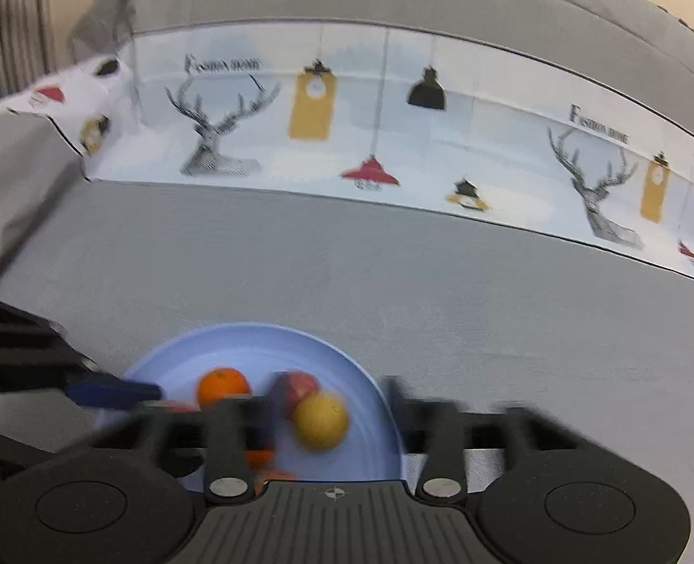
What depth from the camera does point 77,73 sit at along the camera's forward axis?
40.9cm

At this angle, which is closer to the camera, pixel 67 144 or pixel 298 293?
pixel 298 293

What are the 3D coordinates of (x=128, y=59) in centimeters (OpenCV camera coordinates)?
(-37.3, -39.2, 46.0)

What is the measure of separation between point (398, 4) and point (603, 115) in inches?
14.21

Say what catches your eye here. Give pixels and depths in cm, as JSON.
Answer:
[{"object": "yellow fruit", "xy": [321, 420], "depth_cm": 21.0}]

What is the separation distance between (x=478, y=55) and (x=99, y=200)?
57.4cm

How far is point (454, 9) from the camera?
15.87 inches

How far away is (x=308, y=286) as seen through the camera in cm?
32.8

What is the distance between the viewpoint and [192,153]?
1.634ft

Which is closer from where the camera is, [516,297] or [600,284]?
[516,297]

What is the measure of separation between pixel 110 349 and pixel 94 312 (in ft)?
0.176

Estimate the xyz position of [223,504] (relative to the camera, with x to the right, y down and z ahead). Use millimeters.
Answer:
(-21, 38, 52)

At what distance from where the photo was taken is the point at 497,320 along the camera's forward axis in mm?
311

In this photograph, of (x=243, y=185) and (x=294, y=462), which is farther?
(x=243, y=185)

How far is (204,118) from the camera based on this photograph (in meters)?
0.508

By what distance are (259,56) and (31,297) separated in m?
0.451

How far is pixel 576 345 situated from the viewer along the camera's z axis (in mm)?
294

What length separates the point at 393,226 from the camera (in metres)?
0.405
